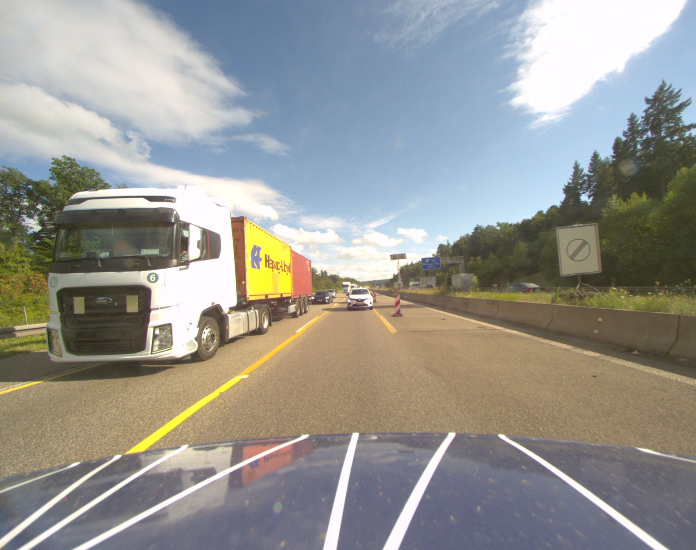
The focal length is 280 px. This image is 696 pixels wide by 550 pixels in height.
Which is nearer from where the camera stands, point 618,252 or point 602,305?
point 602,305

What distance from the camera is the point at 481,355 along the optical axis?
21.0 feet

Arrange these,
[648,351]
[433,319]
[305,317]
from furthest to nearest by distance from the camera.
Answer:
[305,317], [433,319], [648,351]

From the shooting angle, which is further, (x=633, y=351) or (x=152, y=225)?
(x=633, y=351)

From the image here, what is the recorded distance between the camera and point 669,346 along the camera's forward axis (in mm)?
5388

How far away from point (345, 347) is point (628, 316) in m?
7.06

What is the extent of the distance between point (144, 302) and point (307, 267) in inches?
549

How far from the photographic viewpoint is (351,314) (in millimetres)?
17524

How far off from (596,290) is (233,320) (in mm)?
39946

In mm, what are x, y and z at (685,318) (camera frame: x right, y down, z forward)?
(6555, 847, 5289)

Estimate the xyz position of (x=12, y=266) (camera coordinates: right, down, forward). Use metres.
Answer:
(-30.34, -0.69, 26.78)

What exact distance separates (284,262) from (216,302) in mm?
6550

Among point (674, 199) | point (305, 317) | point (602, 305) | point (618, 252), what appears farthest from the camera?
point (618, 252)

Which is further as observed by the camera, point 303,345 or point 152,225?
point 303,345

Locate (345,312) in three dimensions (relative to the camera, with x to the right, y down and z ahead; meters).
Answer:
(-0.14, 2.56, 18.81)

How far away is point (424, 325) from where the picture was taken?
11722 mm

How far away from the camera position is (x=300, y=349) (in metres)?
7.95

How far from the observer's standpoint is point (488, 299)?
1385 cm

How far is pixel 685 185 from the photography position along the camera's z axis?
23.3 metres

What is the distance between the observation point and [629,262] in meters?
27.5

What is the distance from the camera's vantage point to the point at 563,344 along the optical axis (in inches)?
289

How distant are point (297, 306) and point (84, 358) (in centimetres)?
1062

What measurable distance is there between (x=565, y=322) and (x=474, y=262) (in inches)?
2492
